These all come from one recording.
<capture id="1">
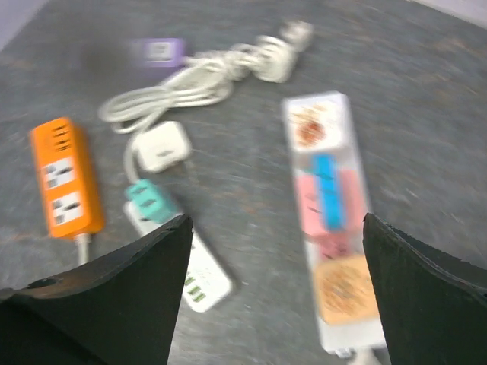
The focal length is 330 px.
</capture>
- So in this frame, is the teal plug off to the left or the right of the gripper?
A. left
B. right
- A. left
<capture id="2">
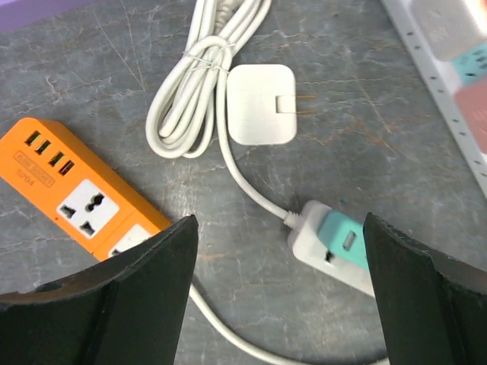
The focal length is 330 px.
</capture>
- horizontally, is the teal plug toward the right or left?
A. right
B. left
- A. right
